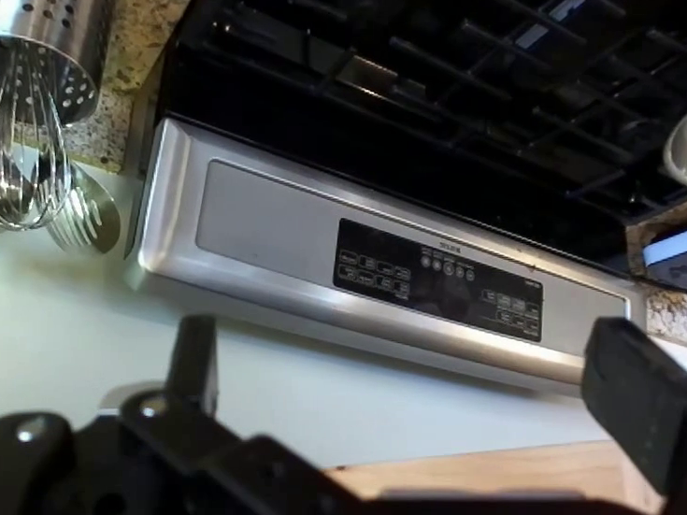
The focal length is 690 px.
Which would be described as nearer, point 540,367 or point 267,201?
point 267,201

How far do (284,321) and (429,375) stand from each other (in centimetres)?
30.7

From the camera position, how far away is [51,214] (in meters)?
0.625

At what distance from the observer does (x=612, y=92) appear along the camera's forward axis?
847 mm

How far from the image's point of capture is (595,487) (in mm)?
217

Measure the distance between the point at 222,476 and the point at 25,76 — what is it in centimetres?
55.8

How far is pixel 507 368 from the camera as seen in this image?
89.9cm

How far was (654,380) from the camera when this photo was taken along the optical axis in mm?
138

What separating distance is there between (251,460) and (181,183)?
2.022 ft

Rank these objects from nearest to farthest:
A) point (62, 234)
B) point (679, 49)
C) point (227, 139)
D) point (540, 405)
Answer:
point (62, 234), point (227, 139), point (679, 49), point (540, 405)

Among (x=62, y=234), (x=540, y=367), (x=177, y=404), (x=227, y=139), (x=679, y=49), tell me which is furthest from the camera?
(x=540, y=367)

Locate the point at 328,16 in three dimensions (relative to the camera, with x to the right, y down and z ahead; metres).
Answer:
(-0.017, -0.248, 0.718)

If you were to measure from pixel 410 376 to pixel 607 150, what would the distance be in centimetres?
39.6

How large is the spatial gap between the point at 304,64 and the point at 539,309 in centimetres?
44.6

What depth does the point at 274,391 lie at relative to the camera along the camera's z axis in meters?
0.841

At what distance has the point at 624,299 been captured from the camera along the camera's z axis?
104.8 centimetres

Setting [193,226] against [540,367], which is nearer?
[193,226]

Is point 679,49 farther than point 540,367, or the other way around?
point 540,367

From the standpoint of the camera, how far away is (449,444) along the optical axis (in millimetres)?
965

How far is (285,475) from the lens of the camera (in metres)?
0.090

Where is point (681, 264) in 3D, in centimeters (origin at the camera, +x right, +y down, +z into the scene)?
(55.5, 1.3, 119.5)

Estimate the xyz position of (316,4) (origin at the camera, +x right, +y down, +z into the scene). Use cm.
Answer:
(-2.8, -25.3, 69.6)

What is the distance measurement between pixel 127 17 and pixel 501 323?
57.4cm
